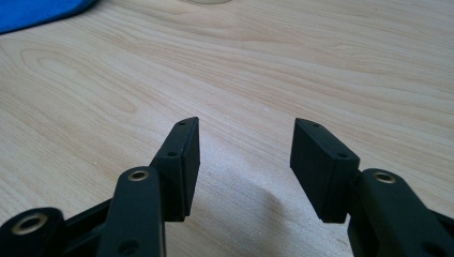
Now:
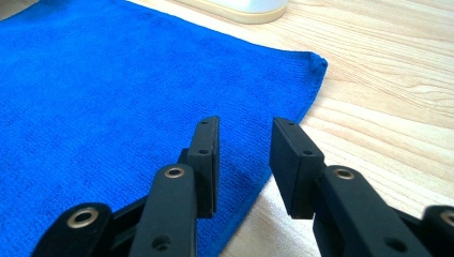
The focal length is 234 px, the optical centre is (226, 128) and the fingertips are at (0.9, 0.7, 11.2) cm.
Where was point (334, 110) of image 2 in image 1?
[274, 62]
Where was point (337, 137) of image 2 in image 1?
[275, 79]
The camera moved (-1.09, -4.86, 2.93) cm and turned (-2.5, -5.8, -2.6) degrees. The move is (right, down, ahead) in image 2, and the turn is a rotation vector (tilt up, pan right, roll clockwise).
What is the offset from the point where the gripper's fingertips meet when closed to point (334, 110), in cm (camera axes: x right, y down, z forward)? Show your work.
Match in image 1: (274, 62)
Lens distortion: small
Corrected for the turn = (274, 62) rotated by (2.5, 5.8, 2.6) degrees = (303, 52)
Disparity in y = 52 - 110 = -58 px
Pixels from centre = 52 - 128 = -76 px
Depth = (focal length * move down - pixels from centre * move ahead) / disparity = (234 * (-4.86) - (-76) * 2.93) / (-58) = (-1137.24 - (-222.68)) / (-58) = -914.56 / (-58) = 15.8 cm
Right of the camera = (x - centre x) * depth / focal length = (334 - 226) * 15.8 / 234 = 7.3 cm
Down from the camera = (y - centre y) * depth / focal length = (110 - 128) * 15.8 / 234 = -1.2 cm
From the fingertips = (right, down, depth) - fingertips = (7.3, -1.2, 15.8) - (0.9, 0.7, 11.2) = (6.4, -1.9, 4.6) cm
Between the fingers? no
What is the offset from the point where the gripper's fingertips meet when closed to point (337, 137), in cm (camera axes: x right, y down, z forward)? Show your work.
Match in image 1: (275, 79)
Lens distortion: small
Corrected for the turn = (275, 79) rotated by (2.5, 5.8, 2.6) degrees = (304, 70)
Disparity in y = 70 - 137 = -67 px
Pixels from centre = 70 - 128 = -58 px
Depth = (focal length * move down - pixels from centre * move ahead) / disparity = (234 * (-4.86) - (-58) * 2.93) / (-67) = (-1137.24 - (-169.94)) / (-67) = -967.3 / (-67) = 14.4 cm
Right of the camera = (x - centre x) * depth / focal length = (337 - 226) * 14.4 / 234 = 6.8 cm
Down from the camera = (y - centre y) * depth / focal length = (137 - 128) * 14.4 / 234 = 0.6 cm
From the fingertips = (right, down, depth) - fingertips = (6.8, 0.6, 14.4) - (0.9, 0.7, 11.2) = (5.9, -0.1, 3.2) cm
Between the fingers? no
